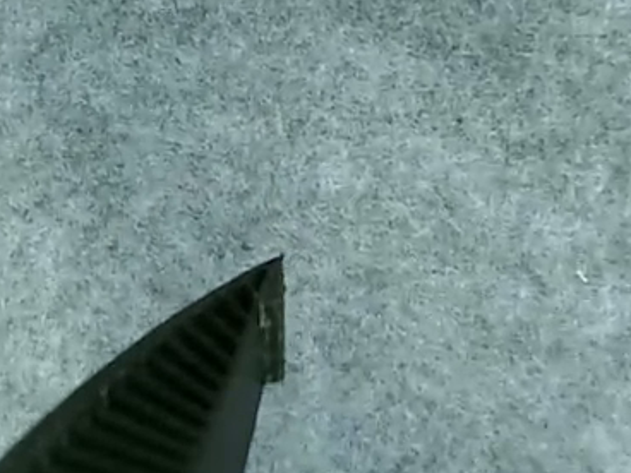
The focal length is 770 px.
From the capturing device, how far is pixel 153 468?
91 mm

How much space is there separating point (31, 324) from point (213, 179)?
64 millimetres

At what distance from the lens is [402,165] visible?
0.587 feet

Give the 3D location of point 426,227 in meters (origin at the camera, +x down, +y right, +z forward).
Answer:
(-0.002, 0.026, 0.181)

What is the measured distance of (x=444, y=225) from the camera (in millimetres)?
179

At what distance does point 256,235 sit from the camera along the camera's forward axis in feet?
0.622

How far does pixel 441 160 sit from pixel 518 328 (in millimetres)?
42

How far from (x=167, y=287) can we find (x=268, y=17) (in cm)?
7.2

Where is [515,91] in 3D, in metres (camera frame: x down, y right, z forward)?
(-0.032, 0.045, 0.171)

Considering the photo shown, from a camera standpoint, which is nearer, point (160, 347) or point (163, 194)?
point (160, 347)

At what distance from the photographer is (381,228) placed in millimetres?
183

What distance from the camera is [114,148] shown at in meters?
0.193

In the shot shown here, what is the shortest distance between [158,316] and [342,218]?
0.178 feet

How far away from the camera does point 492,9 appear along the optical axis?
0.554ft

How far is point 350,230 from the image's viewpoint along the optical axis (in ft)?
0.606

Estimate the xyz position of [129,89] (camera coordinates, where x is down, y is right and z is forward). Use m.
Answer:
(-0.036, -0.046, 0.189)

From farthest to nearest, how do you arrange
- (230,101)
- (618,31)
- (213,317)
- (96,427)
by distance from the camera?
(230,101)
(618,31)
(213,317)
(96,427)

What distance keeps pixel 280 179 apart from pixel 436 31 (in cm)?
5.0

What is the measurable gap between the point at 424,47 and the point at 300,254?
0.188 feet

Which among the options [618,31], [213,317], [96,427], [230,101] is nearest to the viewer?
[96,427]

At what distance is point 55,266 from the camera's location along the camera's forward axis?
20.2cm

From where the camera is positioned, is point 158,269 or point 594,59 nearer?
point 594,59
